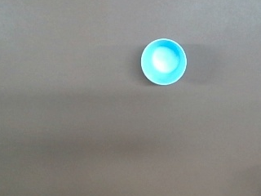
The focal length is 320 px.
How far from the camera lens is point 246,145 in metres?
0.617

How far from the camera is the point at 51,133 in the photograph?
2.223ft

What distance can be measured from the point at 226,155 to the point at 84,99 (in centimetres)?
31.1

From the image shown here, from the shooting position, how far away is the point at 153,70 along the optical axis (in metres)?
0.592

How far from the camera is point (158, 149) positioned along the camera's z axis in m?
0.648

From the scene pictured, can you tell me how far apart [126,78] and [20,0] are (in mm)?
249

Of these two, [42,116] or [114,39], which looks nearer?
[114,39]

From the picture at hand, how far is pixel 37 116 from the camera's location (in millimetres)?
675

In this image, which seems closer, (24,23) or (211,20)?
(211,20)

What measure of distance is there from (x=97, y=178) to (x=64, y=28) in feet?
1.030

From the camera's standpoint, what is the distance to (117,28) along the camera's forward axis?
617mm

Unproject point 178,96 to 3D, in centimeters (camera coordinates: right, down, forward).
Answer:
(9.7, -0.2, 62.2)

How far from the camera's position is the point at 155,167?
657mm

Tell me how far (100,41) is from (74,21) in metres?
0.060

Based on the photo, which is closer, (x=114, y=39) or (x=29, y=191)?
(x=114, y=39)

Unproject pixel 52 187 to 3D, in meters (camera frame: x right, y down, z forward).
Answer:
(-0.168, 0.195, 0.701)

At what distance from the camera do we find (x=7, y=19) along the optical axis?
0.647m
